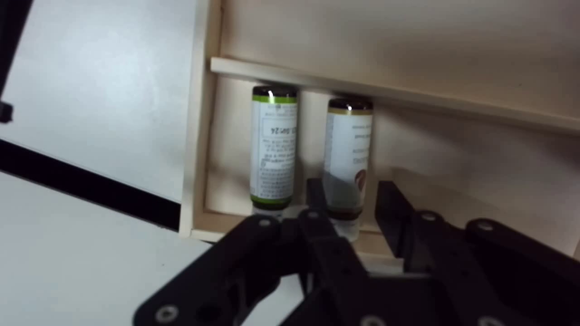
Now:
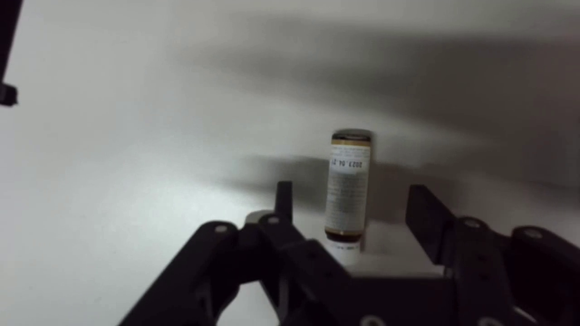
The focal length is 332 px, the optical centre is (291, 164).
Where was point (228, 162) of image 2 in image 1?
out of view
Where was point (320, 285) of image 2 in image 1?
on the gripper
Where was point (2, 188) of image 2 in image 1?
out of view
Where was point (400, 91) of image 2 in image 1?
out of view
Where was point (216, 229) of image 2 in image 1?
on the gripper
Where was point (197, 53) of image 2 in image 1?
out of view
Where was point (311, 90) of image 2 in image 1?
out of view
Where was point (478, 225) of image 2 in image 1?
on the gripper
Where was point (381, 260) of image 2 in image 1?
out of view
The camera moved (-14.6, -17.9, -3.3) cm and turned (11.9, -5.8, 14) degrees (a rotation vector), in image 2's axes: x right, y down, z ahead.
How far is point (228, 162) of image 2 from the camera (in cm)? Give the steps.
In image 1: out of view, so can't triangulate
Estimated depth ≈ 21.4 cm
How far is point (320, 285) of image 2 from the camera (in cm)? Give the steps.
In image 1: it moves with the camera, so can't triangulate
Estimated depth ≈ 8.3 cm
